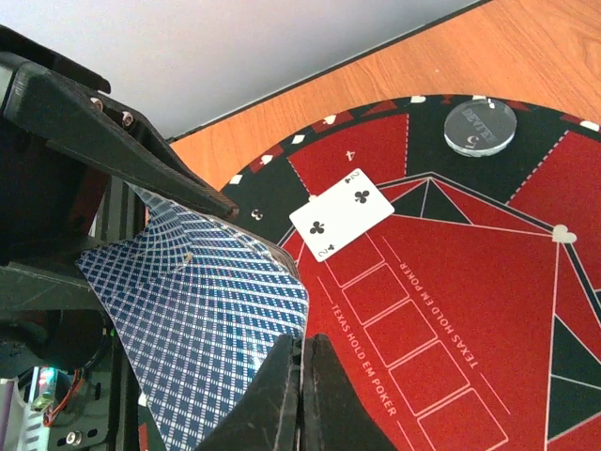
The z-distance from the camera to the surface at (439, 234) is 31.2 cm.
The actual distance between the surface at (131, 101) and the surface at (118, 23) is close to 11.2 cm.
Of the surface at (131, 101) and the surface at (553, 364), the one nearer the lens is the surface at (553, 364).
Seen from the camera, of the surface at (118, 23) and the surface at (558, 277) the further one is the surface at (118, 23).
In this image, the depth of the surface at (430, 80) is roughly 39.2 cm.
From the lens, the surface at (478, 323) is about 27.1 cm away.
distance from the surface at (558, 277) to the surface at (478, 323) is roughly 6.7 cm
